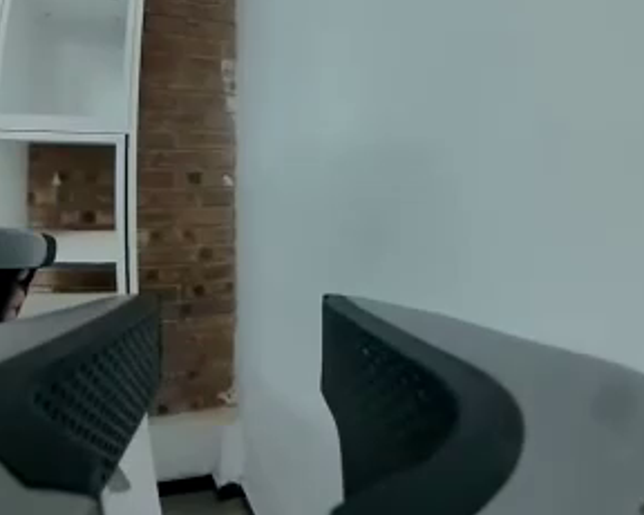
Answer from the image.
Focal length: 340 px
Q1. Say whether the point at [285, 321] sits closer to the lens than the point at [1, 135] does.
[A] Yes
[B] No
A1. B

Q2. How far is the point at [314, 368] from me, looking through this camera?
[A] 101 centimeters
[B] 48 centimeters
[C] 70 centimeters
A2. C

Q3. How far would I have to move to get from the point at [244, 30] to the point at [215, 236] in a straight line?
[A] 94 centimeters
[B] 136 centimeters
[C] 64 centimeters
[D] 199 centimeters
A3. C

Q4. How far is the point at [244, 30] from me, looking through this camera?
[A] 80 centimeters
[B] 116 centimeters
A4. A

Q5. What's the distance to the point at [215, 236] from the camera position?
[A] 55 centimeters
[B] 194 centimeters
[C] 29 centimeters
[D] 103 centimeters
A5. D

Q6. What is the direct line distance between the point at [314, 368] and the point at [171, 151]?
[A] 293 centimeters
[B] 142 centimeters
[C] 34 centimeters
[D] 69 centimeters
A6. D

Q7. Quick one: depth of the point at [171, 151]?
[A] 146 centimeters
[B] 89 centimeters
[C] 54 centimeters
[D] 242 centimeters
A7. B

Q8. From where this photo was taken, how far away is the point at [195, 146]?
[A] 43 centimeters
[B] 20 centimeters
[C] 92 centimeters
[D] 199 centimeters
A8. C

